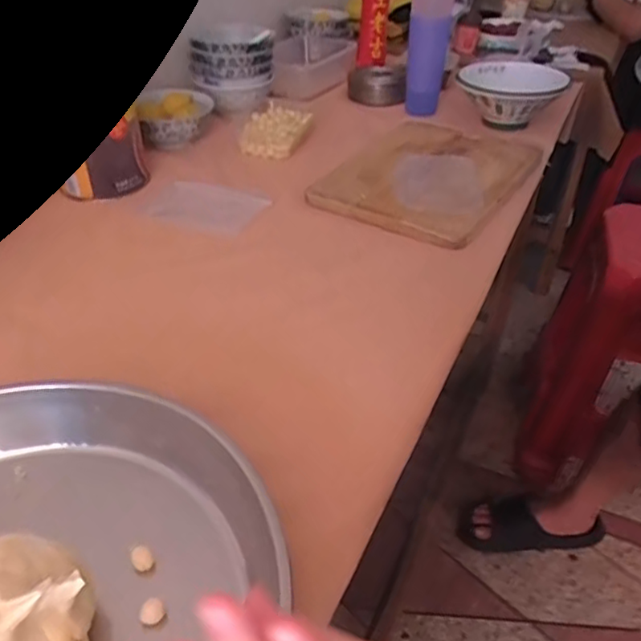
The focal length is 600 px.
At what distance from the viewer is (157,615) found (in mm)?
376

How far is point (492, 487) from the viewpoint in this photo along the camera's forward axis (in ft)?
4.241

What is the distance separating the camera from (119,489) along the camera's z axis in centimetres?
45.2

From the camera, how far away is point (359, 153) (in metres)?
0.886

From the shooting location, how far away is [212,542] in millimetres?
419

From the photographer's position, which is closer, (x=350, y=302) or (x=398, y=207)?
(x=350, y=302)

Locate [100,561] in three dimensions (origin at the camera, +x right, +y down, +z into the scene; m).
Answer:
(-0.154, 0.168, 0.420)

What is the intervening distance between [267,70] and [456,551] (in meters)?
0.940

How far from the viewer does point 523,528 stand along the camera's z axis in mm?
1159

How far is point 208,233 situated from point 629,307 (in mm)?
711

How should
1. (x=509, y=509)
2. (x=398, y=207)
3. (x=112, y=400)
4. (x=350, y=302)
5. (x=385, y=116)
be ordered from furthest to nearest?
(x=509, y=509) → (x=385, y=116) → (x=398, y=207) → (x=350, y=302) → (x=112, y=400)

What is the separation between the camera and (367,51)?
3.979ft

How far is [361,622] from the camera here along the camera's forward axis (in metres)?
1.038

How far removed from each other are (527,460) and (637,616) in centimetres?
33.5

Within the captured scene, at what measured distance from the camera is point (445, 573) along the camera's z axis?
1100mm

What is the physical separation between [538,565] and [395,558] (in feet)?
0.934

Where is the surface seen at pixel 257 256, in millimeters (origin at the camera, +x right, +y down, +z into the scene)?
(-73, -74, 696)

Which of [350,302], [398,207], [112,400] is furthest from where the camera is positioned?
[398,207]

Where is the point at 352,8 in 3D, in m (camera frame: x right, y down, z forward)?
(0.068, -0.666, 1.281)

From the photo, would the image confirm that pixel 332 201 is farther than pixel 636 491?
No

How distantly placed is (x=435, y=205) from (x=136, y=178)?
41.2cm

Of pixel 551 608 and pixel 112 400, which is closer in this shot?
pixel 112 400

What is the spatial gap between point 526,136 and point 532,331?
806 mm
